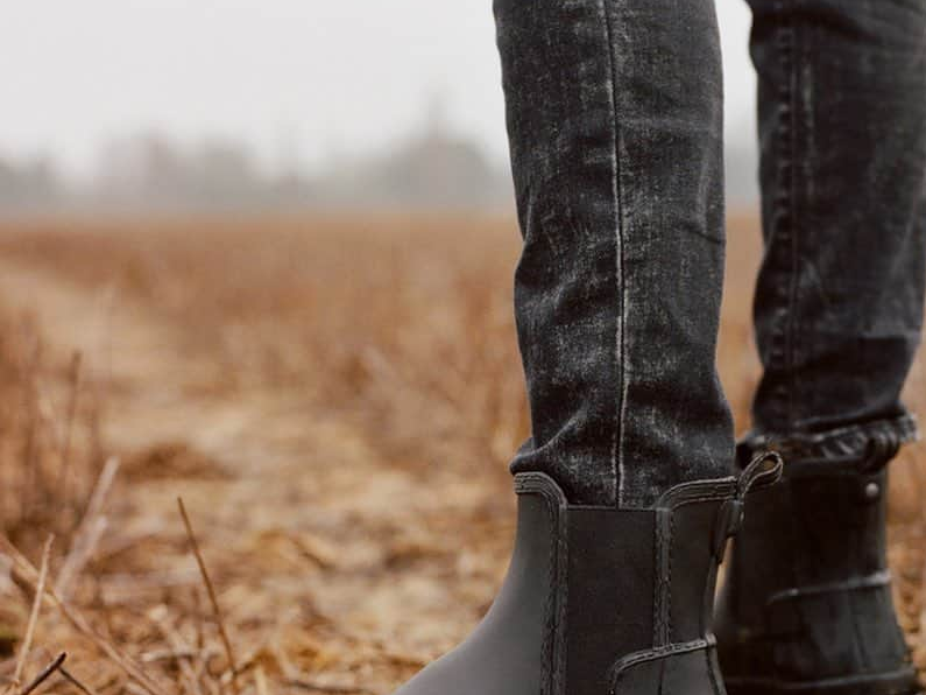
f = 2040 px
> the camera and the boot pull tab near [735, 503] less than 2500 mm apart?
Yes
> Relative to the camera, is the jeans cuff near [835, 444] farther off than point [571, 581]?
Yes
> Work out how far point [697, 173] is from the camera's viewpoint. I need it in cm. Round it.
96 cm
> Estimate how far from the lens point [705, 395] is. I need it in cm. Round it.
97 cm
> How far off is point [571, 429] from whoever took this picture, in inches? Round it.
38 in
